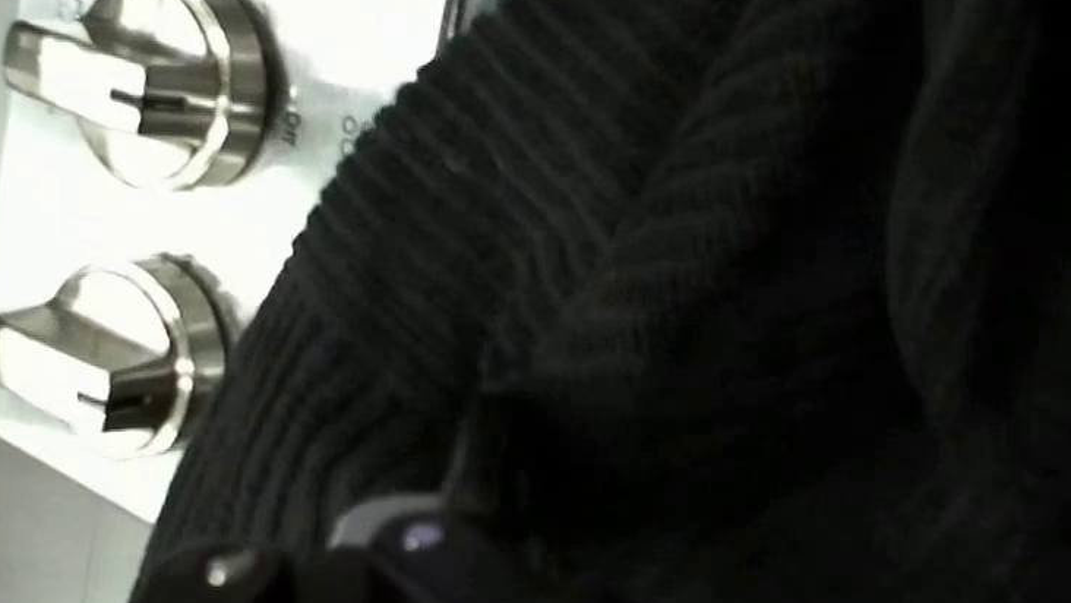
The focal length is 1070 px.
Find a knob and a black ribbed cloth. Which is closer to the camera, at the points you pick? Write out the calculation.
Knob: pixel (152, 68), depth ≈ 22.3 cm
Black ribbed cloth: pixel (770, 287), depth ≈ 14.9 cm
Compare the depths: 14.9 < 22.3
Closer to the camera: black ribbed cloth
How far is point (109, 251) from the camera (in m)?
0.281
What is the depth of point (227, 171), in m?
0.251
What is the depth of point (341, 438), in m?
0.160
